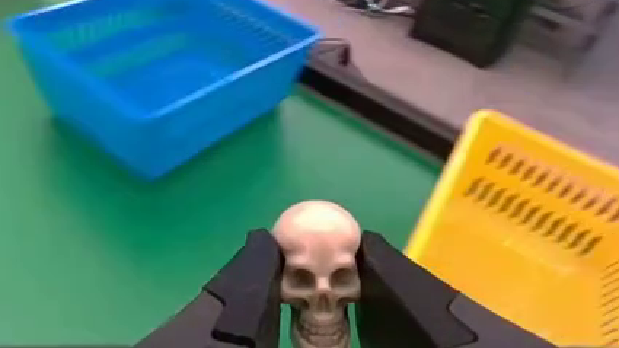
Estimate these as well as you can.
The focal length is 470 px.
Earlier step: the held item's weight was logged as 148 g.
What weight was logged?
148 g
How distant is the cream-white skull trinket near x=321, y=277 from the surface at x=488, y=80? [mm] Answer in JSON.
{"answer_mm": 2156}
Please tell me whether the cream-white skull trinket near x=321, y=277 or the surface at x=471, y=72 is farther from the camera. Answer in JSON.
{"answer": "surface at x=471, y=72"}
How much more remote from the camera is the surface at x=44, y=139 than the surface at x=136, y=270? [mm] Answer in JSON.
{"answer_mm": 45}
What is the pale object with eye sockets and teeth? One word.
Skull
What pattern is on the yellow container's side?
Rows of slots
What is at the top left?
It is a blue plastic basket.
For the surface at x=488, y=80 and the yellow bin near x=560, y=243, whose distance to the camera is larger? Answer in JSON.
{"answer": "surface at x=488, y=80"}
